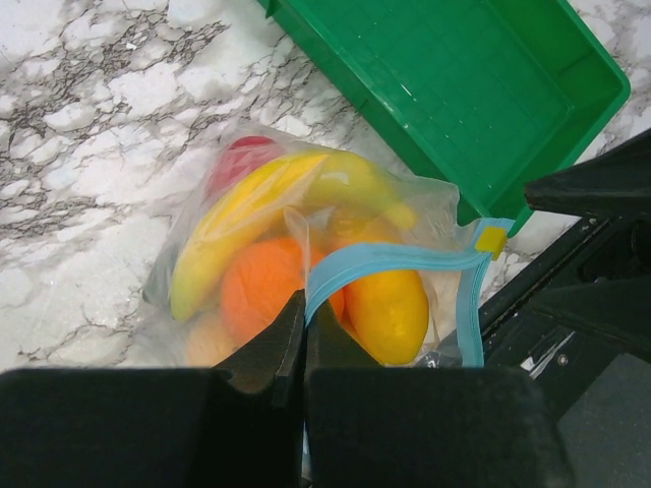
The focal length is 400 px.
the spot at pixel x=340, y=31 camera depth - 407 millimetres.
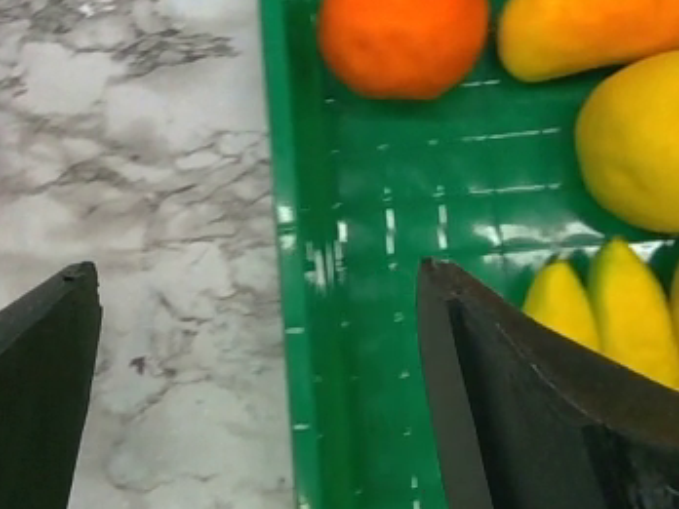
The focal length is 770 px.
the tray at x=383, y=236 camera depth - 381 millimetres.
